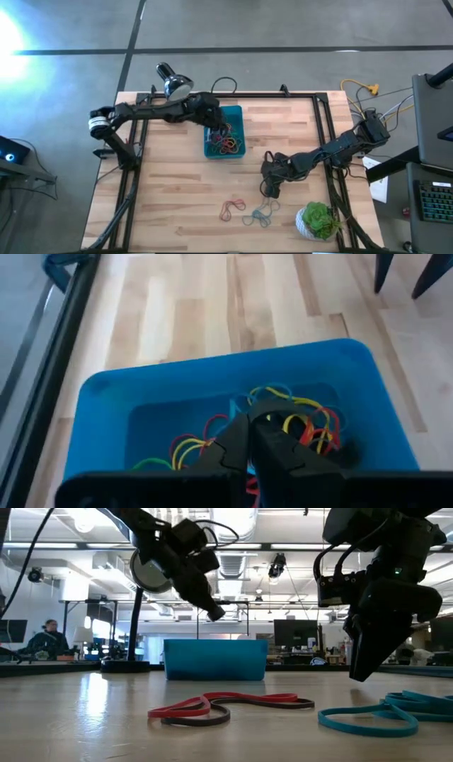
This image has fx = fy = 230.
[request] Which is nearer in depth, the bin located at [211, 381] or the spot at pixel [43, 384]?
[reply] the bin located at [211, 381]
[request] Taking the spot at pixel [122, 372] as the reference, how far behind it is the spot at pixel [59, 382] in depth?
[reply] roughly 82 millimeters
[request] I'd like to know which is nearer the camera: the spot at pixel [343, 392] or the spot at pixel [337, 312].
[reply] the spot at pixel [343, 392]
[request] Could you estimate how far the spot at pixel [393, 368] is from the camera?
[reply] roughly 250 millimeters
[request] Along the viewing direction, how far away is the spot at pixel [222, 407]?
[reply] roughly 255 millimeters
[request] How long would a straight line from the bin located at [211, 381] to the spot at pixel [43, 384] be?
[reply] roughly 228 millimeters
